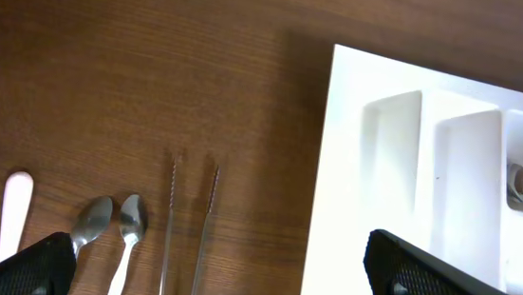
Prompt: Turn this picture through a half turn: is the white handle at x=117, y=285 then on the right or left of it?
A. left
B. right
Response: B

Prompt: Suppose the image is cut in two down the middle and only the left piece is saved. Is the white handle in the saved piece?
A. no
B. yes
Response: B

